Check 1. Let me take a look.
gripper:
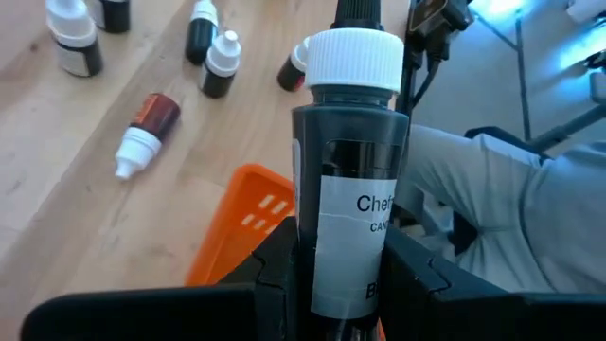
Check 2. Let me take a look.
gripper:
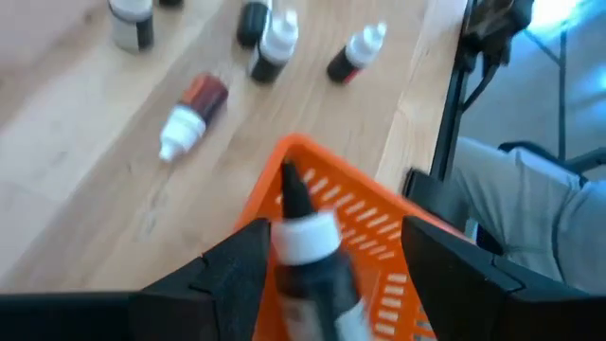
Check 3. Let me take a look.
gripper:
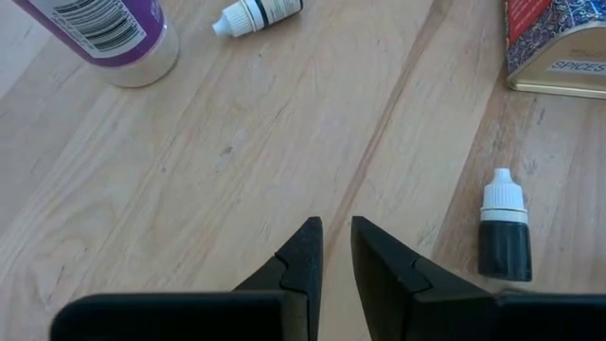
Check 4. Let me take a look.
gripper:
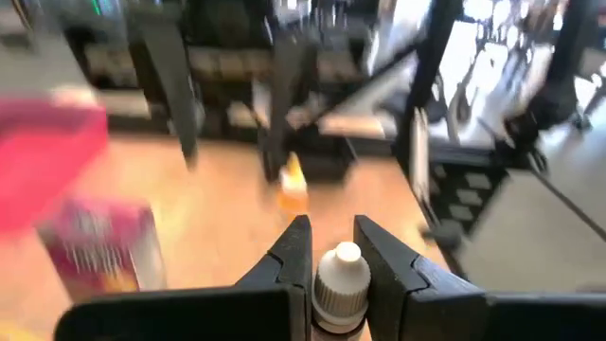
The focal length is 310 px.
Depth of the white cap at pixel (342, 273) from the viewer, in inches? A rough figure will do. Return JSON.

{"answer_in": 3}

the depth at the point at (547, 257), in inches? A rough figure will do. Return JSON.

{"answer_in": 64}

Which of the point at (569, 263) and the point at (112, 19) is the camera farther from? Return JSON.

{"answer": "point at (569, 263)"}

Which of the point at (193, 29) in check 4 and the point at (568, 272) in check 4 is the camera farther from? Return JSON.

{"answer": "point at (568, 272) in check 4"}

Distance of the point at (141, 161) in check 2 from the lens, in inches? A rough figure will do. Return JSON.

{"answer_in": 6}

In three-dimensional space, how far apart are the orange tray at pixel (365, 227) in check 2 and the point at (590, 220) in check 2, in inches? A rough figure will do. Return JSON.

{"answer_in": 28}

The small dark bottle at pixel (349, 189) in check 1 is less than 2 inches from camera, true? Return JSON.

{"answer": false}

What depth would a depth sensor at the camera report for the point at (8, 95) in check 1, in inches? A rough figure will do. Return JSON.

{"answer_in": 6}

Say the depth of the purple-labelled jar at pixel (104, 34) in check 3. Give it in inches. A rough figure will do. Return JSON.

{"answer_in": 5}

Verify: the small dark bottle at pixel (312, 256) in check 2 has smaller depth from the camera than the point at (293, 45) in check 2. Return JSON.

{"answer": true}

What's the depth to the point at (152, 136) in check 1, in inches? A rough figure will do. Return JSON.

{"answer_in": 6}

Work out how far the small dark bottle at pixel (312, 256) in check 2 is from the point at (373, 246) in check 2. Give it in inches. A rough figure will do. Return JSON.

{"answer_in": 2}

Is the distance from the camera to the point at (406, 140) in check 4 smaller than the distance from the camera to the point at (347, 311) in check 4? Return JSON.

{"answer": false}

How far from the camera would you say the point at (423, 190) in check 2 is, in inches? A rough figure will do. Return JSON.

{"answer_in": 8}

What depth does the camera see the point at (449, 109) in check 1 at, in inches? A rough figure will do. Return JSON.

{"answer_in": 78}

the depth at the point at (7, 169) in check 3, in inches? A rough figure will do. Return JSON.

{"answer_in": 6}

